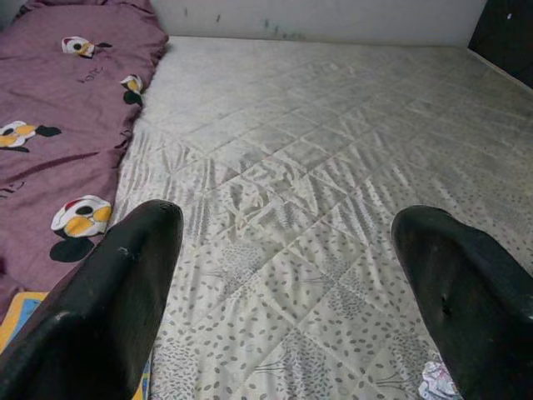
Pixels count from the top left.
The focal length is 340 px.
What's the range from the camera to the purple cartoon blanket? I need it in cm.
90.3 centimetres
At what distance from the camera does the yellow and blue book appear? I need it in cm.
40.5 centimetres
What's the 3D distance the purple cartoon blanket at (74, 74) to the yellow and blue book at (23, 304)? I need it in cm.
71.4 centimetres
